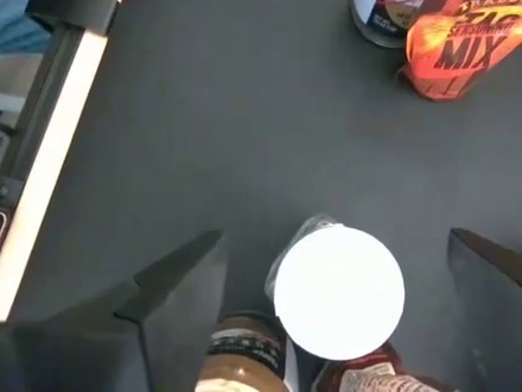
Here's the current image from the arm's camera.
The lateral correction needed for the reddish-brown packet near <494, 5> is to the right.
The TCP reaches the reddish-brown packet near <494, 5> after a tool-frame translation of 7.4 cm right, 6.8 cm up and 7.8 cm forward.
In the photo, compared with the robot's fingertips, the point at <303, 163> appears higher.
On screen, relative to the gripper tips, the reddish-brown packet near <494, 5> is higher.
